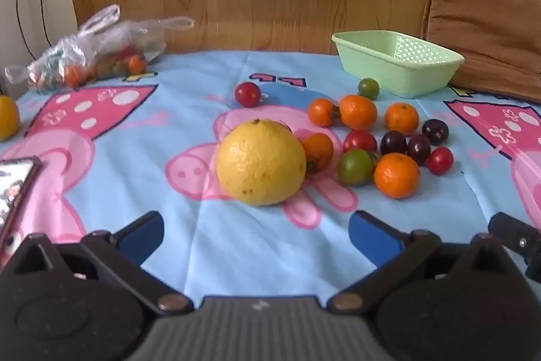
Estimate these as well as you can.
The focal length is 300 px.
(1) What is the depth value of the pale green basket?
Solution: 31.5 centimetres
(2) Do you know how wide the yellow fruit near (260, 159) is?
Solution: 6.3 centimetres
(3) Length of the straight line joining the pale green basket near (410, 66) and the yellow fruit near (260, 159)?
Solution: 24.2 centimetres
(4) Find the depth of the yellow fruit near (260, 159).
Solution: 19.2 centimetres
